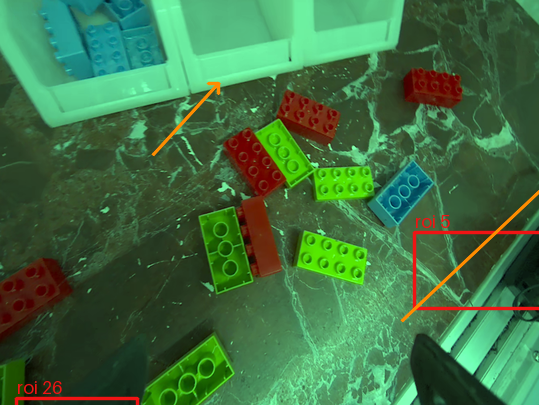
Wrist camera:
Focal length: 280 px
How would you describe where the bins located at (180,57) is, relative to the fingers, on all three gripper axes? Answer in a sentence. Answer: The move that takes the tool tip to the bins located at (180,57), in its own frame, is 8.3cm left, 8.0cm up and 20.7cm forward.
